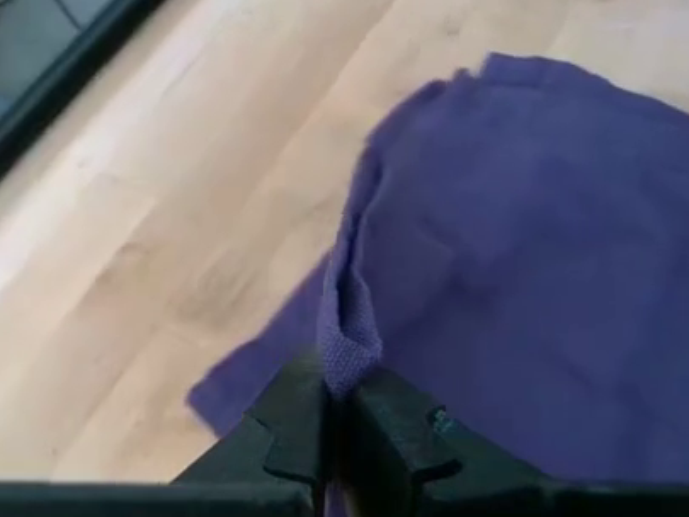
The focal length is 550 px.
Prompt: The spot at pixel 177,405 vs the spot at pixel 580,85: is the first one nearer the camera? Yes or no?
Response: Yes

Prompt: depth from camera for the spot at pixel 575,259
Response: About 212 millimetres

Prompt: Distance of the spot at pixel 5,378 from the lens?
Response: About 239 millimetres

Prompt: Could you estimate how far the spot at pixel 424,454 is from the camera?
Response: About 64 millimetres

